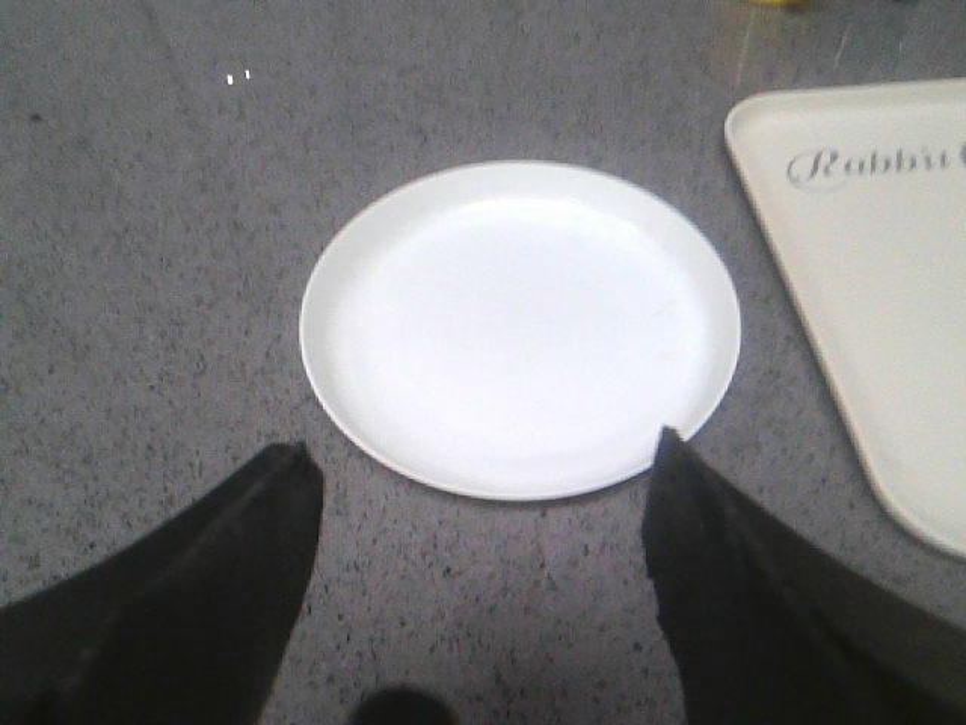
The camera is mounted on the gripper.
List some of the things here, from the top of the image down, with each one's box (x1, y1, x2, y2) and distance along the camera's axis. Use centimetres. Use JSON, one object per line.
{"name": "cream rectangular tray", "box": [726, 79, 966, 556], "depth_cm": 37.0}
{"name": "white plate", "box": [300, 162, 740, 500], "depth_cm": 33.3}

